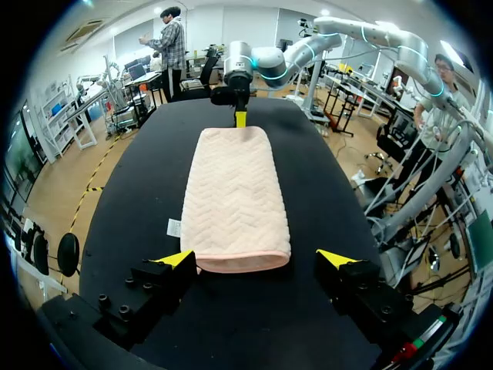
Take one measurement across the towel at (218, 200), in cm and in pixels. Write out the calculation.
True size ≈ 17.4 cm
Edge pixels: (184, 202), (281, 198)
Size in pixels = √((281 − 184)² + (202 − 198)²) = 97 px
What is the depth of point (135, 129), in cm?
175.7
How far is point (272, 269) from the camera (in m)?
0.245
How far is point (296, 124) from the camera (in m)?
0.549
